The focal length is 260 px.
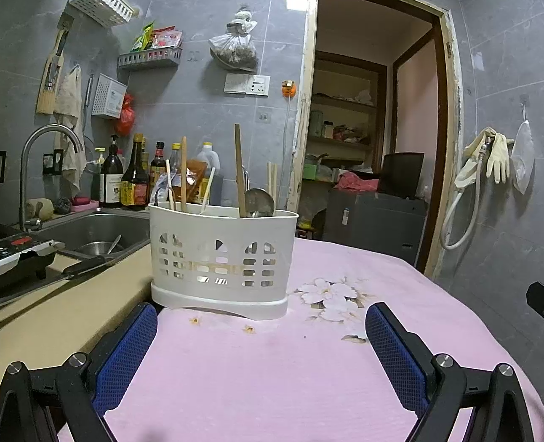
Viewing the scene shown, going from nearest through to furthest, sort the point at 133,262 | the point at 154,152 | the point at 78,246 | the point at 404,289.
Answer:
the point at 133,262
the point at 404,289
the point at 78,246
the point at 154,152

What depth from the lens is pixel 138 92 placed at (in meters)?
0.911

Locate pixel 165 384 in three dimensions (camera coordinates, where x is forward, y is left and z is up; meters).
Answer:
(0.170, 0.087, -0.135)

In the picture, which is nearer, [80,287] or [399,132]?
[80,287]

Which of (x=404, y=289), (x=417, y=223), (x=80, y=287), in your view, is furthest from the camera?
(x=417, y=223)

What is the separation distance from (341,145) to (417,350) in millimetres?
2323

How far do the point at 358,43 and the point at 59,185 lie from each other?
2.493m

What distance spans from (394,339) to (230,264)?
231 mm

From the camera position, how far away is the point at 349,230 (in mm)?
1399

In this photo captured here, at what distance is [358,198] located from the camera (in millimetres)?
1349

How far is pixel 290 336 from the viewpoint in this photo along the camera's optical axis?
273mm

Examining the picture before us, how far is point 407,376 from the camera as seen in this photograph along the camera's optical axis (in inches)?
2.57

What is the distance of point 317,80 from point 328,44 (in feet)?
1.252

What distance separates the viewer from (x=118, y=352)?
68mm

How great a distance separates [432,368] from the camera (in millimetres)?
60

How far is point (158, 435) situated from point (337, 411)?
5.53 inches

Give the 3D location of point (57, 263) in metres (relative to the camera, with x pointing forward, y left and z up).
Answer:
(0.323, 0.364, -0.068)

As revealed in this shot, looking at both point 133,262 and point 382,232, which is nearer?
point 133,262

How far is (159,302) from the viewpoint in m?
0.311

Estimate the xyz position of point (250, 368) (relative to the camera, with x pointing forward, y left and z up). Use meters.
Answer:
(0.212, 0.018, -0.137)

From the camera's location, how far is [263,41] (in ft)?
2.857

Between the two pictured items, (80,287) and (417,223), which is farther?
(417,223)

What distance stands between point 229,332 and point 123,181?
0.734 meters
